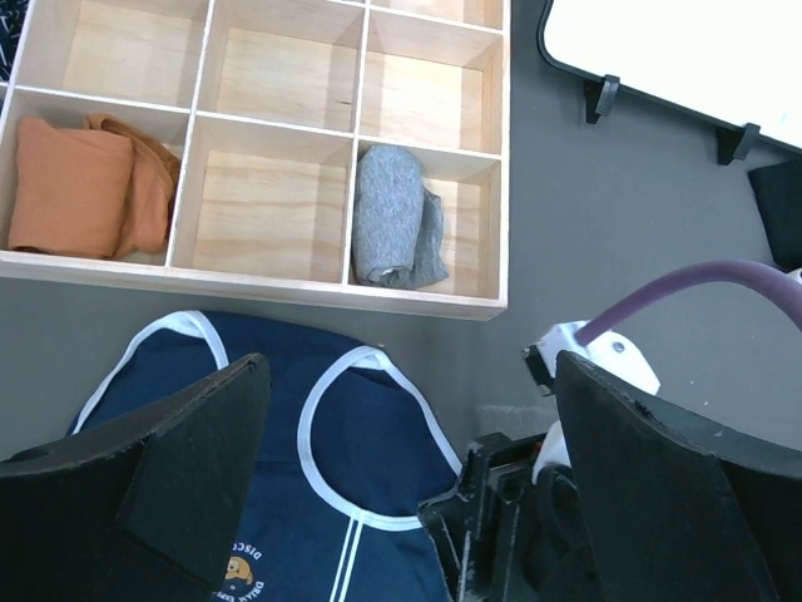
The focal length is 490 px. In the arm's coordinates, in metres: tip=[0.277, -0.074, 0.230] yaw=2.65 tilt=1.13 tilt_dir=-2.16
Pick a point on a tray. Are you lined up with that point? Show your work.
Tray: at (252, 280)
Going straight down, the gripper lands at: (353, 401)
Error right in the image ≈ -0.070 m
Error up in the image ≈ 0.071 m
Image right, in the arm's axes = (cos(yaw), sin(yaw)) = (cos(2.65), sin(2.65)) = (-0.882, 0.472)
Image up, in the arm's axes = (-sin(yaw), cos(yaw)) = (-0.472, -0.882)
Move = error right * image right + error up * image up = -0.070 * (-0.882, 0.472) + 0.071 * (-0.472, -0.882) = (0.028, -0.096) m
Goal = tip + move = (0.277, -0.074) + (0.028, -0.096) = (0.305, -0.170) m
Distance to move = sqrt(0.028^2 + (-0.096)^2) = 0.100 m
Lined up (within 0.02 m)? 0.100 >= 0.02, so no
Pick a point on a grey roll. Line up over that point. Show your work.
Grey roll: at (391, 217)
Going straight down, the gripper lands at: (353, 401)
Error right in the image ≈ 0.019 m
Error up in the image ≈ 0.123 m
Image right, in the arm's axes = (cos(yaw), sin(yaw)) = (cos(2.65), sin(2.65)) = (-0.882, 0.472)
Image up, in the arm's axes = (-sin(yaw), cos(yaw)) = (-0.472, -0.882)
Move = error right * image right + error up * image up = 0.019 * (-0.882, 0.472) + 0.123 * (-0.472, -0.882) = (-0.075, -0.100) m
Goal = tip + move = (0.277, -0.074) + (-0.075, -0.100) = (0.202, -0.174) m
Distance to move = sqrt((-0.075)^2 + (-0.100)^2) = 0.125 m
Lined up to begin with (within 0.02 m)? 0.125 >= 0.02, so no
